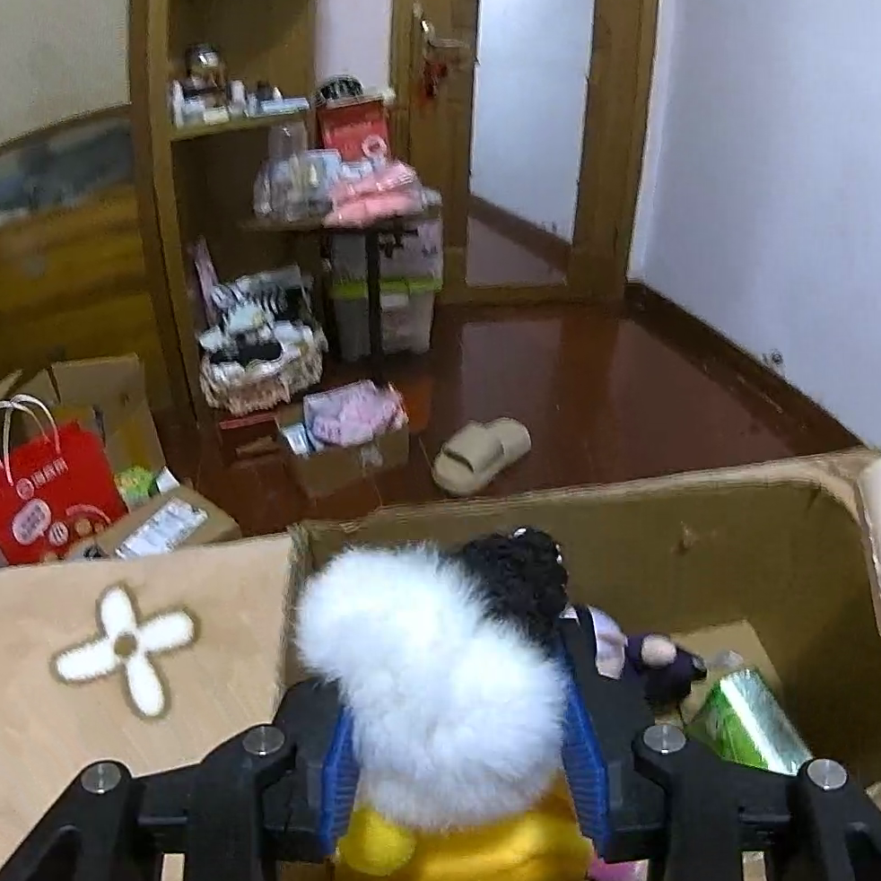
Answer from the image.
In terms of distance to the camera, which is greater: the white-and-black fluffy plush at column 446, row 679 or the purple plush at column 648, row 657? The purple plush.
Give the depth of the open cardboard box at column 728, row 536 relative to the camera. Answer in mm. 240 mm.
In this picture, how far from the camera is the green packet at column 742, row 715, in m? 0.186 m.
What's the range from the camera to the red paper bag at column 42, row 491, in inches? 25.4 in.
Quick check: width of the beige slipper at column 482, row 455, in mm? 115 mm.
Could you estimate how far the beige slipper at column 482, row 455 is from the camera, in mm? 1049 mm.
